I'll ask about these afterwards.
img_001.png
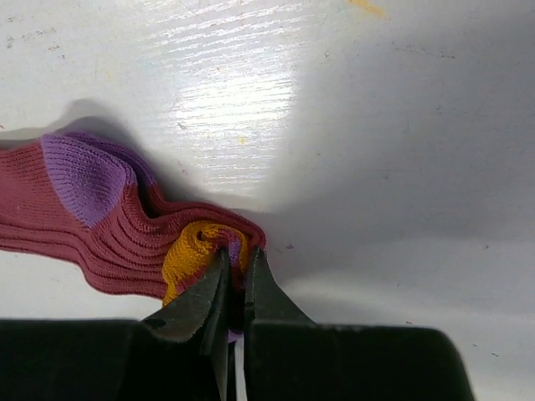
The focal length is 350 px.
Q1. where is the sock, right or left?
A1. Left

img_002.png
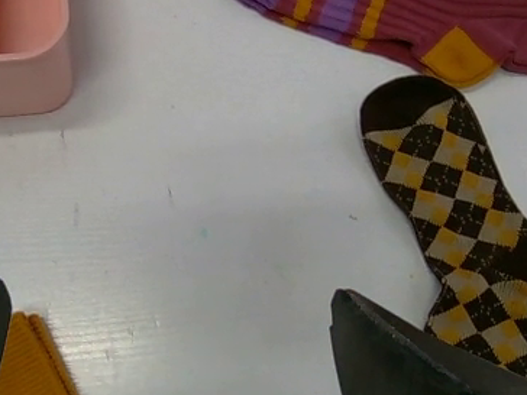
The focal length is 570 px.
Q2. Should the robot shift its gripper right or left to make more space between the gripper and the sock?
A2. Left

